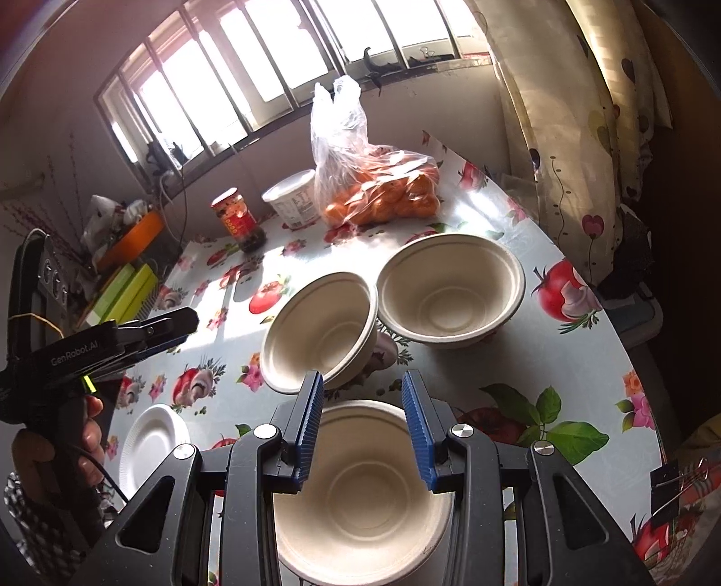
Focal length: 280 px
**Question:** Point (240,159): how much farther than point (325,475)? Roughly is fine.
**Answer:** Around 43 cm, I think.

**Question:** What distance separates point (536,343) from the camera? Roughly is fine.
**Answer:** About 20 cm from the camera.

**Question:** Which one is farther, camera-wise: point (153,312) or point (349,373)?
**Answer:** It would be point (153,312).

